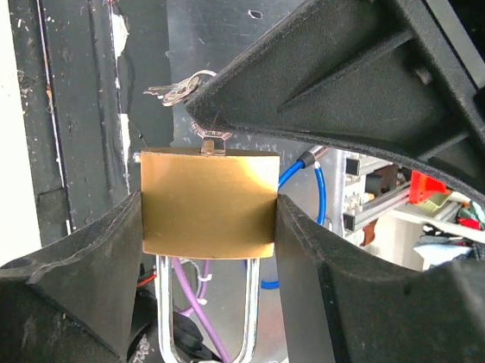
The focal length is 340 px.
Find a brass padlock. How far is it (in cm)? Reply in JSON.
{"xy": [208, 203], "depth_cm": 13.2}
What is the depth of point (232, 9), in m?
0.42
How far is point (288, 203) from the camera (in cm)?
13.0
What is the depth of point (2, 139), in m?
0.29
